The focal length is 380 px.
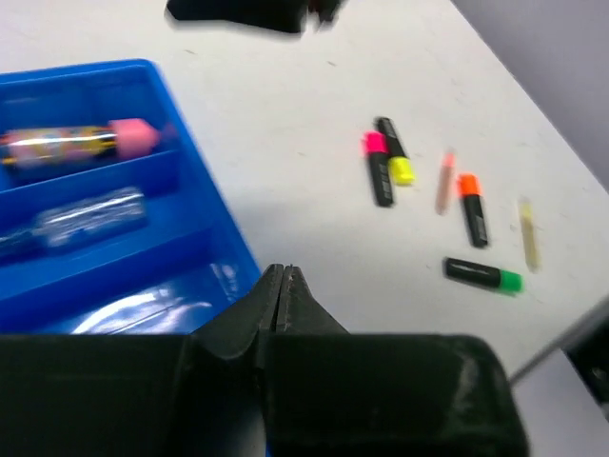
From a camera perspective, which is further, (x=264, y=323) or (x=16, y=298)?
(x=16, y=298)

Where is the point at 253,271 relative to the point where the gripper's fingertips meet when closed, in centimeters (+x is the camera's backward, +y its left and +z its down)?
(-14.0, 2.9, 1.4)

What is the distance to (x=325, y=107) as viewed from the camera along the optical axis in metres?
0.512

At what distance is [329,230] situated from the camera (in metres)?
0.428

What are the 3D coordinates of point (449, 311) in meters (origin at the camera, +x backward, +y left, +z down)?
(-0.431, -0.176, 0.092)

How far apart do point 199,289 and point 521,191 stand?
500 mm

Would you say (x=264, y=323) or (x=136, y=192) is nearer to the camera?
(x=264, y=323)

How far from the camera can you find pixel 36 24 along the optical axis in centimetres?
42.4

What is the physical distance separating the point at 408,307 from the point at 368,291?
0.166 ft

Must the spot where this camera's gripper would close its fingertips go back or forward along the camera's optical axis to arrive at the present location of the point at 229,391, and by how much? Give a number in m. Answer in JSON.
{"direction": "back", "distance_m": 0.099}

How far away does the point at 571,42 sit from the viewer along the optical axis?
0.664m

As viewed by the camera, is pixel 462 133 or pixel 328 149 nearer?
pixel 328 149

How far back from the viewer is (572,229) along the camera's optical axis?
1.854 ft

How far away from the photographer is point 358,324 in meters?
0.390

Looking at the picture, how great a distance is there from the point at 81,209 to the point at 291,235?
0.664ft

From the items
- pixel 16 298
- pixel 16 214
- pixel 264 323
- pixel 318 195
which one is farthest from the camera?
pixel 318 195

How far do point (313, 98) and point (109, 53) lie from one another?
0.257 meters

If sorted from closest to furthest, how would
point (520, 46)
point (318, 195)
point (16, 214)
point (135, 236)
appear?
point (16, 214) < point (135, 236) < point (318, 195) < point (520, 46)

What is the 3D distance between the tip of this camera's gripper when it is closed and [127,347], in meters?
0.116

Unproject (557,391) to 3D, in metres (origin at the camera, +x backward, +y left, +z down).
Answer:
(-0.428, -0.301, 0.185)

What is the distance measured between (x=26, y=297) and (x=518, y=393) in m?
0.481

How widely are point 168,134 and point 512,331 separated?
445 millimetres

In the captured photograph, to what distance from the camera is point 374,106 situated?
54.4 centimetres

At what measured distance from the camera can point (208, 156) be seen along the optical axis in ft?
1.379

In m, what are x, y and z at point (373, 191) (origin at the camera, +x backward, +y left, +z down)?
(-0.473, -0.096, -0.051)

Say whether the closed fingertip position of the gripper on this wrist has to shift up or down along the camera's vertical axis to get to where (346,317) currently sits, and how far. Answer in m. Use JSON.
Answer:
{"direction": "down", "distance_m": 0.072}

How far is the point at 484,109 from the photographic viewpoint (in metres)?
0.630
